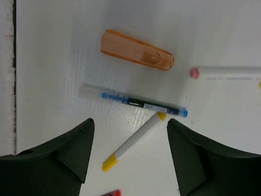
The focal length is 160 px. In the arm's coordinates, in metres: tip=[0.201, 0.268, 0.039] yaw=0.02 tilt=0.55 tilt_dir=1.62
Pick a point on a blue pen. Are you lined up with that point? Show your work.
Blue pen: at (134, 102)
Where the gripper would land: (131, 103)
Error right in the picture ~ 0.004 m
Error up in the picture ~ 0.003 m
Picture right, in the arm's axes = (cos(yaw), sin(yaw)) = (cos(0.02), sin(0.02)) = (1.000, 0.020)
Picture up, in the arm's axes = (-sin(yaw), cos(yaw)) = (-0.020, 1.000)
Move = error right * picture right + error up * picture up = 0.004 * (1.000, 0.020) + 0.003 * (-0.020, 1.000) = (0.004, 0.003) m
Target = tip + move = (0.201, 0.268) + (0.004, 0.003) = (0.205, 0.271) m
Distance to move = sqrt(0.004**2 + 0.003**2) = 0.005 m
Lined up (within 0.02 m)? 0.005 < 0.02, so yes
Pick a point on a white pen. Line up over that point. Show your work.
White pen: at (132, 142)
Where the gripper would land: (131, 103)
Error right in the picture ~ 0.001 m
Error up in the picture ~ -0.055 m
Picture right, in the arm's axes = (cos(yaw), sin(yaw)) = (cos(0.02), sin(0.02)) = (1.000, 0.020)
Picture up, in the arm's axes = (-sin(yaw), cos(yaw)) = (-0.020, 1.000)
Move = error right * picture right + error up * picture up = 0.001 * (1.000, 0.020) + (-0.055) * (-0.020, 1.000) = (0.002, -0.055) m
Target = tip + move = (0.201, 0.268) + (0.002, -0.055) = (0.203, 0.213) m
Distance to move = sqrt(0.002**2 + (-0.055)**2) = 0.055 m
Already lined up (within 0.02 m)? 0.055 >= 0.02, so no
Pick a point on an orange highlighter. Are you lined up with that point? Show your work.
Orange highlighter: at (136, 51)
Where the gripper would land: (131, 103)
Error right in the picture ~ 0.006 m
Error up in the picture ~ 0.064 m
Picture right, in the arm's axes = (cos(yaw), sin(yaw)) = (cos(0.02), sin(0.02)) = (1.000, 0.020)
Picture up, in the arm's axes = (-sin(yaw), cos(yaw)) = (-0.020, 1.000)
Move = error right * picture right + error up * picture up = 0.006 * (1.000, 0.020) + 0.064 * (-0.020, 1.000) = (0.005, 0.064) m
Target = tip + move = (0.201, 0.268) + (0.005, 0.064) = (0.206, 0.332) m
Distance to move = sqrt(0.005**2 + 0.064**2) = 0.064 m
Lined up (within 0.02 m)? 0.064 >= 0.02, so no
